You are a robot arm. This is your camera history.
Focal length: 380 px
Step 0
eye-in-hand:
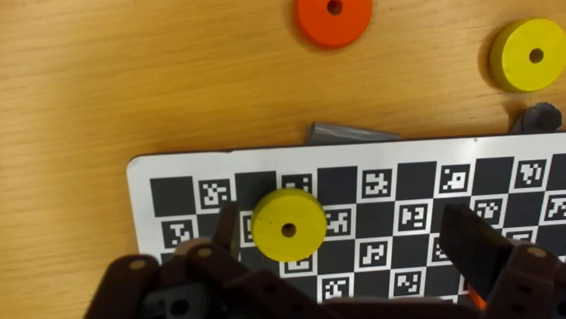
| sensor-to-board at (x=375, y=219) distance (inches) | 7.7 |
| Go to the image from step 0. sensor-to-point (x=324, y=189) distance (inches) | 7.4 |
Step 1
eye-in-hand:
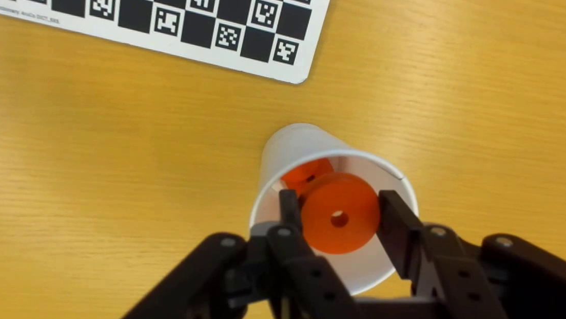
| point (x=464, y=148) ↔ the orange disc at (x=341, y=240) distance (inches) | 7.6 |
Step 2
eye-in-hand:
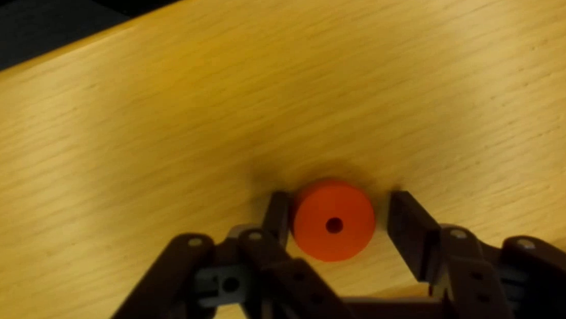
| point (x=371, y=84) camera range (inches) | 6.2 |
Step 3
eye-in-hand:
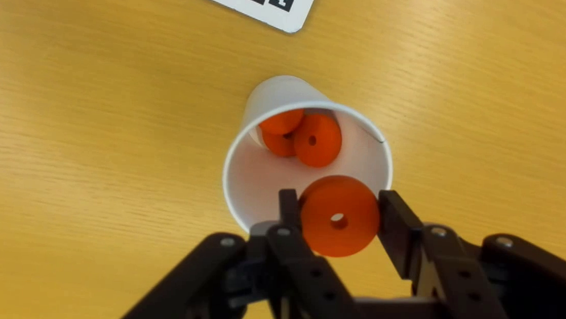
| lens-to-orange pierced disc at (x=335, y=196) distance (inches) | 6.4 |
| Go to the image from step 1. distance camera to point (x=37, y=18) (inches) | 9.2 |
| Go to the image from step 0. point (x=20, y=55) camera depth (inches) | 6.9 |
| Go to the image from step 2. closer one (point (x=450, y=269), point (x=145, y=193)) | point (x=450, y=269) |
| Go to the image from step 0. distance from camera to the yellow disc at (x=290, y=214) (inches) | 7.0 |
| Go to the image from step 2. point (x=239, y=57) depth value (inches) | 5.9 |
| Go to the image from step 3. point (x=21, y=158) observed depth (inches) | 11.2 |
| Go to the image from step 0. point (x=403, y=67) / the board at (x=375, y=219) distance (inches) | 3.1 |
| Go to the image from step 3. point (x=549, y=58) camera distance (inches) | 11.7 |
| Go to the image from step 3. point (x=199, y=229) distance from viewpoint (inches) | 13.1 |
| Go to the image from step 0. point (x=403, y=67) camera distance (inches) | 7.8 |
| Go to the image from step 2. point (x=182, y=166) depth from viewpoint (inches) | 6.2 |
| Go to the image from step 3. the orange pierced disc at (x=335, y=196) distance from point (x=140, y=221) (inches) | 8.6 |
